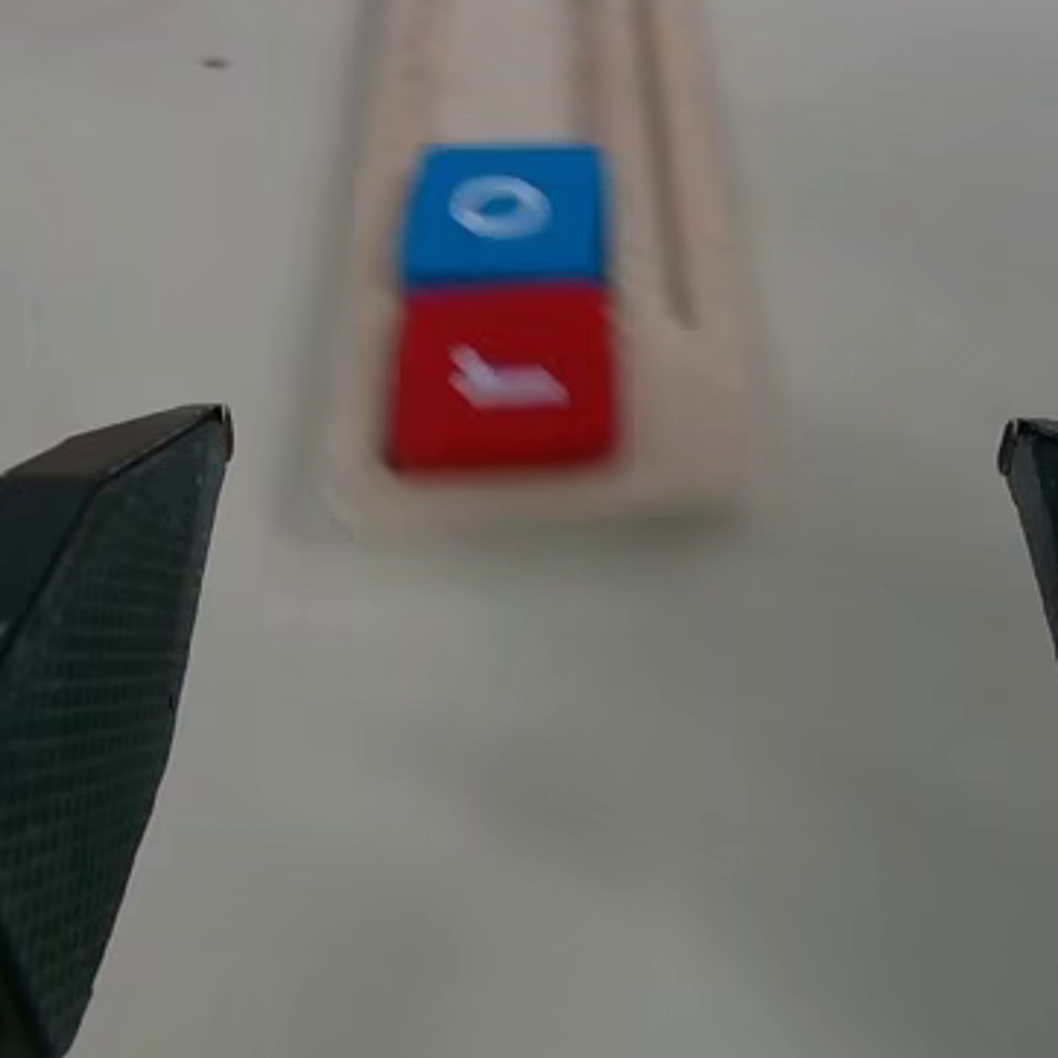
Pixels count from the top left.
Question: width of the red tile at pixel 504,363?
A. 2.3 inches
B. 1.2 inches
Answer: B.

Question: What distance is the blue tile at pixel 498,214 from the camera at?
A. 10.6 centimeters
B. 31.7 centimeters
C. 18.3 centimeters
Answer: C.

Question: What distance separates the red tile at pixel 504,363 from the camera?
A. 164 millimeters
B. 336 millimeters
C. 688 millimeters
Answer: A.

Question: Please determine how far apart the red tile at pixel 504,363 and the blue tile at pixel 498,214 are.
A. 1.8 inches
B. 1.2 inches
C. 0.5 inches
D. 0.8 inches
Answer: B.

